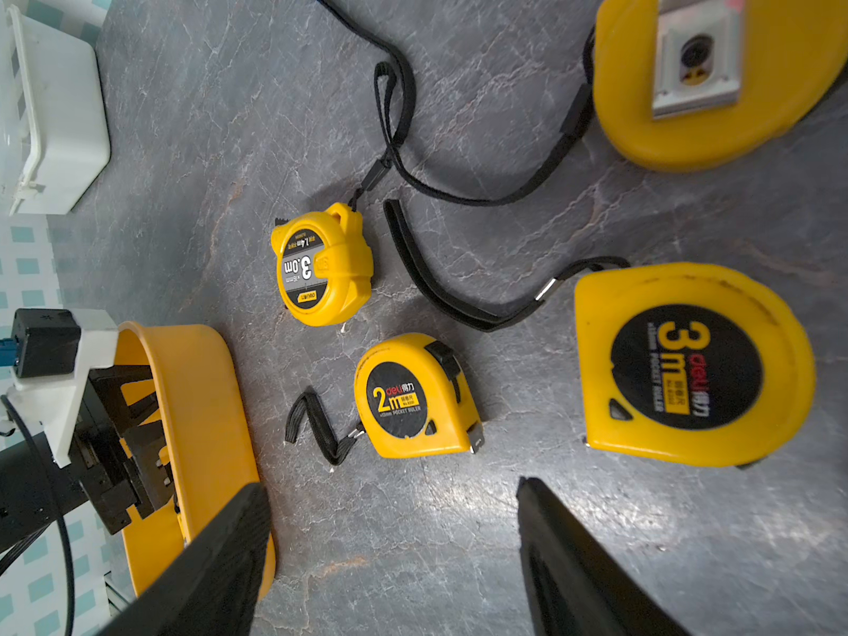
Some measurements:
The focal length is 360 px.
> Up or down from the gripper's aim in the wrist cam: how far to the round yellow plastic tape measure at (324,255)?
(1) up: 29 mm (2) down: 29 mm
1
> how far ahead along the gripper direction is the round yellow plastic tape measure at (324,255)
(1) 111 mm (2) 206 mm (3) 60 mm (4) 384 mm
1
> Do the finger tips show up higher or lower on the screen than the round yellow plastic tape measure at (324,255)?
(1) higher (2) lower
2
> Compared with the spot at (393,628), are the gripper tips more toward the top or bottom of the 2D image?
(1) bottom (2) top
2
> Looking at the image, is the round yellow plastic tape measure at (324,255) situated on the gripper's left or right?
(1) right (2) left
2
